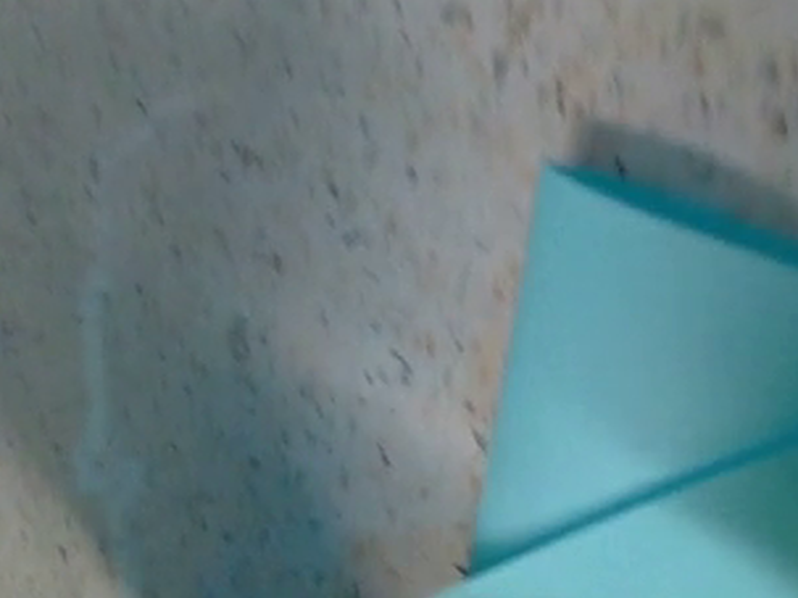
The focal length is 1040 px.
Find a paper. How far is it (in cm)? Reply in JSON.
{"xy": [683, 338], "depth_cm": 11.6}
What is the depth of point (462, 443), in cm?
14.5
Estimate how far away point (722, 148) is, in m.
0.109
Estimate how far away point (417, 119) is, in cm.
14.4
